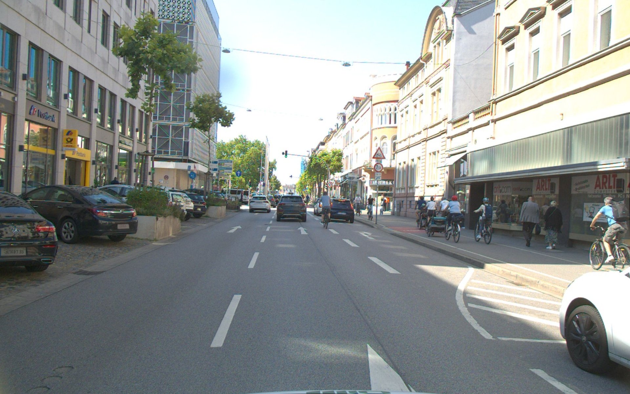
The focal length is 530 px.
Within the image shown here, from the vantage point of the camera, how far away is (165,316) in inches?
266

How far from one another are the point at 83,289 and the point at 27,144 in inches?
861

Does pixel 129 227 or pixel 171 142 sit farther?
pixel 171 142

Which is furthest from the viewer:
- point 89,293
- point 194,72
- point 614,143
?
point 194,72

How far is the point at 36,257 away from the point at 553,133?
60.7 feet

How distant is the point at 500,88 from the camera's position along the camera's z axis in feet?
87.7

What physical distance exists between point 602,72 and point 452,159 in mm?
14821

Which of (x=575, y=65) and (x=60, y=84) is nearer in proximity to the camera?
(x=575, y=65)

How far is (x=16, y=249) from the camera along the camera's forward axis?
868cm

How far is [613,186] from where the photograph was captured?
55.6 feet

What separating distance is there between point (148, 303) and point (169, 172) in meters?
60.1

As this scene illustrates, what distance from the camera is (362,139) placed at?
74.2 meters

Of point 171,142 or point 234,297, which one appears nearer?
point 234,297

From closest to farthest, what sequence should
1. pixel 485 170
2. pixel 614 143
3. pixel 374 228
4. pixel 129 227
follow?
pixel 129 227
pixel 614 143
pixel 485 170
pixel 374 228

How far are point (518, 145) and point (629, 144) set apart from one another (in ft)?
26.1

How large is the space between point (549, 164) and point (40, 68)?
2504cm

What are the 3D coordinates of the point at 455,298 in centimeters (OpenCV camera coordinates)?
(225, 165, 880)

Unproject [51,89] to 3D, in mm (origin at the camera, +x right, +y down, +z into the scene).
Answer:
(-14944, -5529, 29410)

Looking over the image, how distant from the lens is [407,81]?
48.2 meters

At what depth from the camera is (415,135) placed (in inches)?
1731

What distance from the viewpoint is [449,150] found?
34.2 metres

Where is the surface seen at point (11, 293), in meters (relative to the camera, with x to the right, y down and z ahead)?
(-4.67, 1.43, 8.01)

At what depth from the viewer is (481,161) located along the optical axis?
90.3 feet
